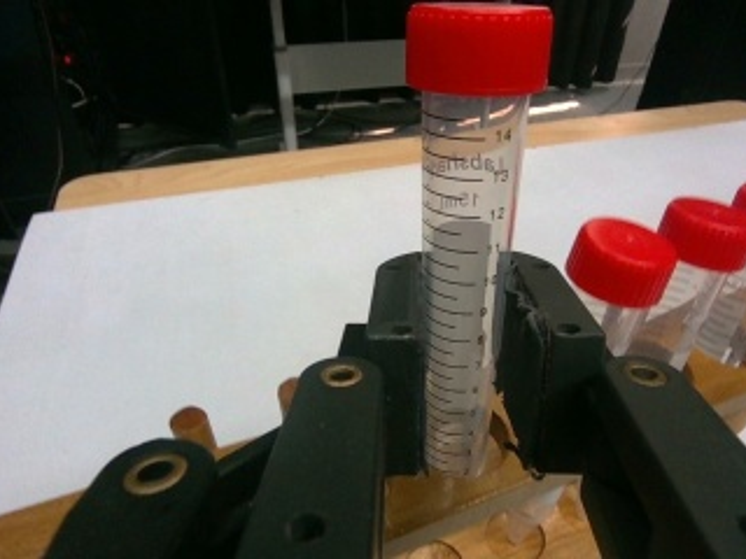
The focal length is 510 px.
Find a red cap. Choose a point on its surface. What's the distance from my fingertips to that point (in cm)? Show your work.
Where the fingertips would meet: pixel (458, 314), depth ≈ 11.4 cm
Red cap: pixel (479, 45), depth ≈ 5.9 cm
Forward = object depth - fingertip depth = 5.9 - 11.4 = -5.5 cm
Right of the fingertips ≈ -0.2 cm
Down from the fingertips ≈ -3.5 cm
Distance = sqrt(forward^2 + right^2 + down^2) = sqrt((-5.5)^2 + (-0.2)^2 + (-3.5)^2) = 6.5 cm
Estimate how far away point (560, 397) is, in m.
0.076
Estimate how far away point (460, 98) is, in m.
0.064
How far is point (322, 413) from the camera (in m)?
0.062
